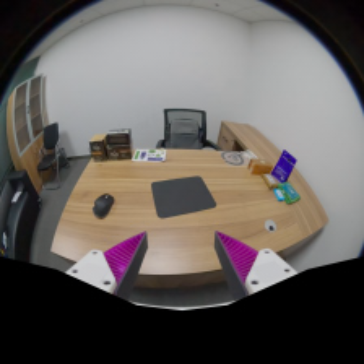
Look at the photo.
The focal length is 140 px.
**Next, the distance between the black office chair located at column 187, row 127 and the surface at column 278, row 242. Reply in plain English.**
The Euclidean distance from the black office chair located at column 187, row 127 to the surface at column 278, row 242 measures 113.4 cm.

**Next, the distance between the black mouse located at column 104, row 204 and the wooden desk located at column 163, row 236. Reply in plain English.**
The Euclidean distance from the black mouse located at column 104, row 204 to the wooden desk located at column 163, row 236 measures 26.3 cm.

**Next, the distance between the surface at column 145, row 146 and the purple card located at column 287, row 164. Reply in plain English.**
The Euclidean distance from the surface at column 145, row 146 to the purple card located at column 287, row 164 measures 184.9 cm.

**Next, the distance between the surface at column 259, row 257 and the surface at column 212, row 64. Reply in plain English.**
The Euclidean distance from the surface at column 259, row 257 to the surface at column 212, row 64 measures 202.2 cm.

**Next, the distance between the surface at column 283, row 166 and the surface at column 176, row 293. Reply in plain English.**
The Euclidean distance from the surface at column 283, row 166 to the surface at column 176, row 293 measures 120.1 cm.

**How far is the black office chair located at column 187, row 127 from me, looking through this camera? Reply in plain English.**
The black office chair located at column 187, row 127 has a depth from the camera of 122.6 cm.

